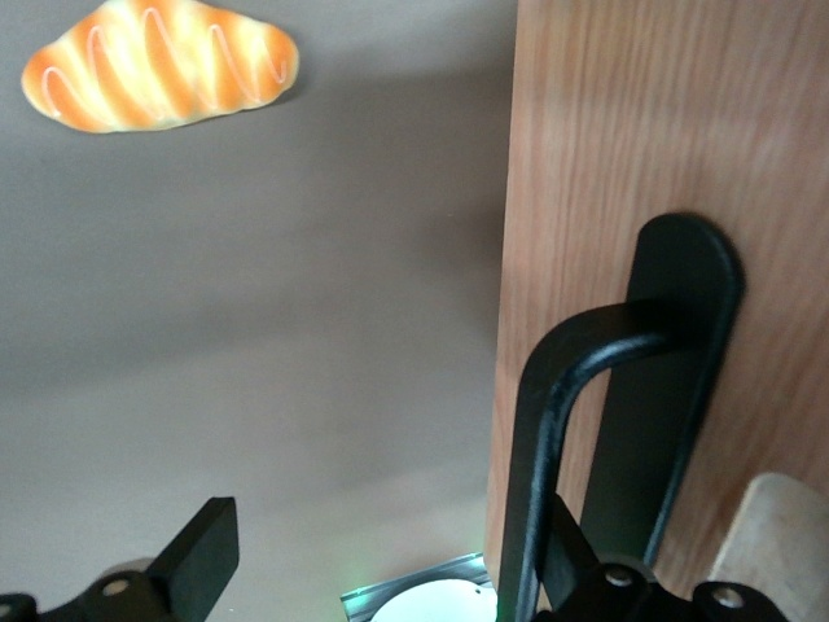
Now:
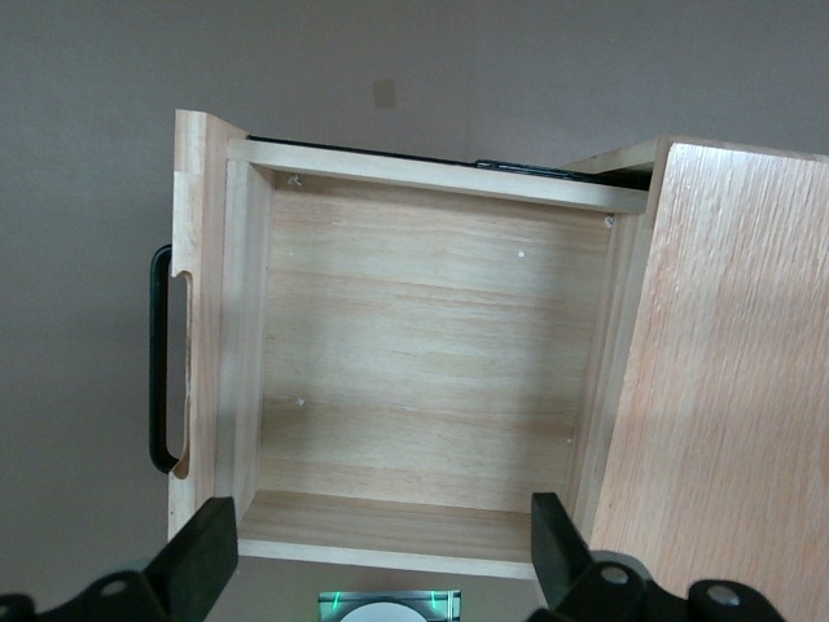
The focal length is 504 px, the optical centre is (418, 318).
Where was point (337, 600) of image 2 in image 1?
[363, 594]
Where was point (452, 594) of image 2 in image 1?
hidden
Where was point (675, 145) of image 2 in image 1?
out of view
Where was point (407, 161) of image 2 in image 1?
out of view
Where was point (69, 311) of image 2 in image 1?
out of view
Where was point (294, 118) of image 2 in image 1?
out of view
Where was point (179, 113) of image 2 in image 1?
out of view
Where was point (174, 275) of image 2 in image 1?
out of view
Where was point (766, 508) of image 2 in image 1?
out of view
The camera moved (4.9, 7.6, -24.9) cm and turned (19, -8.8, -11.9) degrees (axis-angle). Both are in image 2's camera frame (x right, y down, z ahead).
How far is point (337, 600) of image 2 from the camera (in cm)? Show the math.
In image 1: (363, 594)
Lens distortion: small
Without the rotation = (363, 594) rotated by (-19, 8.8, 11.9) degrees = (345, 846)
Shift in y = 846 - 600 = 246 px
Pixels from centre = 846 - 318 = 528 px
Depth = (focal length * move down - pixels from centre * move ahead) / shift = (504 * 7.6 - 528 * (-24.9)) / 246 = (3830.4 - (-13147.2)) / 246 = 16977.6 / 246 = 69.0 cm
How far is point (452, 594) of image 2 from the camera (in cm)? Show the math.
In image 1: hidden, so can't triangulate
Depth by eye ≈ 69.5 cm
